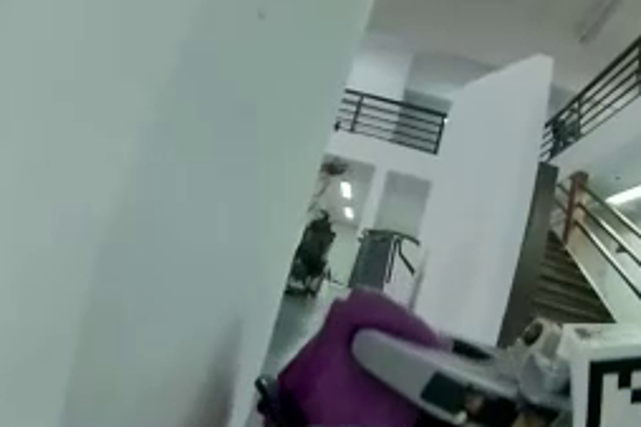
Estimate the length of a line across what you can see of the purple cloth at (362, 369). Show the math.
Physical size ≈ 7.9 cm
Opposite edges: (316, 334), (417, 410)
Apparent size = sqrt((417 - 316)^2 + (410 - 334)^2) = 126 px
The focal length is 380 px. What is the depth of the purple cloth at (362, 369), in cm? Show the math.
Depth = focal length * physical size / apparent size = 380 * 7.9 / 126 = 23.8 cm
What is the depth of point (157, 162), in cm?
10.6
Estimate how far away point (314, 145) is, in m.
0.30
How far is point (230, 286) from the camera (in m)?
0.20
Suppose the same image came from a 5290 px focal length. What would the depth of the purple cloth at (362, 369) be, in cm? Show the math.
Depth = focal length * physical size / apparent size = 5290 * 7.9 / 126 = 331.7 cm
